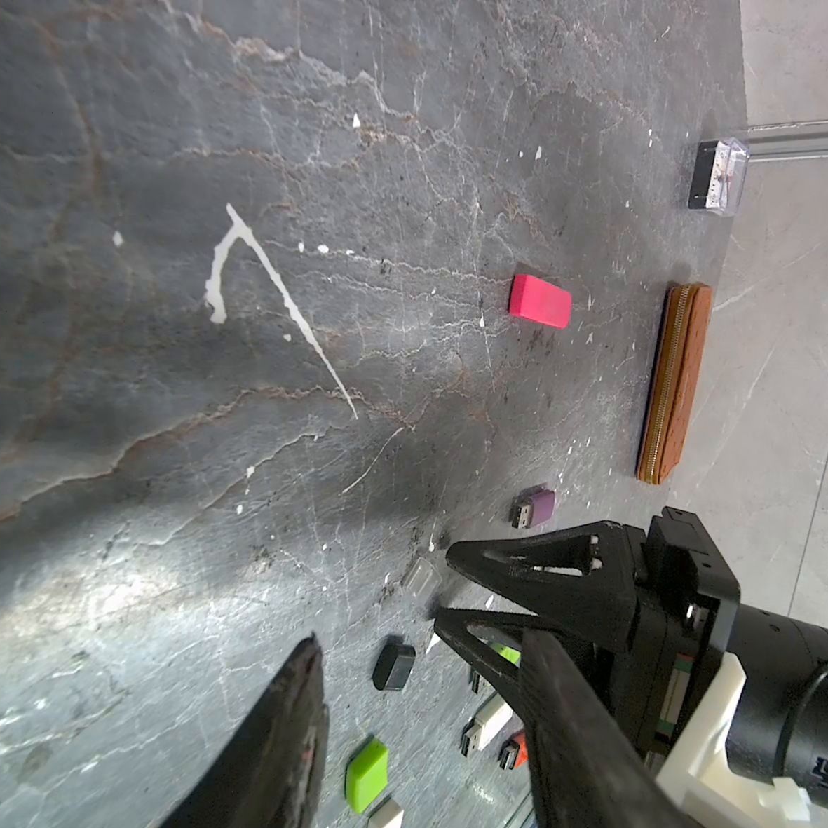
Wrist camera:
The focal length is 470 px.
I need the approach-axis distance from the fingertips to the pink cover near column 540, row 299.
approximately 15.7 cm
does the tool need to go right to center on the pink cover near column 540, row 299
yes
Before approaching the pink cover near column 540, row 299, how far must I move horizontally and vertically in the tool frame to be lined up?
5.4 cm to the right, 2.8 cm up
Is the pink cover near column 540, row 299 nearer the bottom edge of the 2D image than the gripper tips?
no
